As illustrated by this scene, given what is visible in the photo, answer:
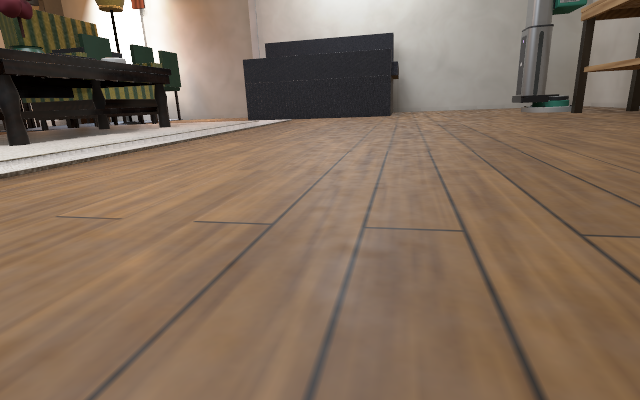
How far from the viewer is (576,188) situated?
2.256 feet

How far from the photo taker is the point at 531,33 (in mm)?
3200

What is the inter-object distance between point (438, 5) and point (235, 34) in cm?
273.3

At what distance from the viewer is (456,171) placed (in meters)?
0.890

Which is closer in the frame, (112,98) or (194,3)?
(112,98)

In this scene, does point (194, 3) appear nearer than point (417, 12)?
No

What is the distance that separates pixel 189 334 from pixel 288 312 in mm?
84

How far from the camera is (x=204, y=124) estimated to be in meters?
3.260

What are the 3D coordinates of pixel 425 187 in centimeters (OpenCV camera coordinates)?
(21.9, -2.6, 74.6)

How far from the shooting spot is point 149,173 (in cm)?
105.1

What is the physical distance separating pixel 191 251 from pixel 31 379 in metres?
0.225

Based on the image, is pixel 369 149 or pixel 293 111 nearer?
pixel 369 149

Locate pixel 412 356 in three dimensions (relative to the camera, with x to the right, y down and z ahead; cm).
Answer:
(6.7, 11.3, 26.0)

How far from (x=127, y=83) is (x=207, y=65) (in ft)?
7.921

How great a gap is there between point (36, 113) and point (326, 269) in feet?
7.824

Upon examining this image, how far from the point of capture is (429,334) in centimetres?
28.3

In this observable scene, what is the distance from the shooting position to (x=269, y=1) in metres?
4.831

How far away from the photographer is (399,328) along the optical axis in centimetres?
29.3

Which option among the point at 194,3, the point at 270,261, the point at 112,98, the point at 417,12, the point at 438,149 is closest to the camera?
the point at 270,261

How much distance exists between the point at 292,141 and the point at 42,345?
4.994 ft

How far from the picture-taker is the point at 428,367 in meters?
0.249

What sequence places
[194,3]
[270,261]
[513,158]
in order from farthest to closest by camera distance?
1. [194,3]
2. [513,158]
3. [270,261]

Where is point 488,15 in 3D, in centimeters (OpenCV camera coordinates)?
(202.7, -222.0, 432.2)
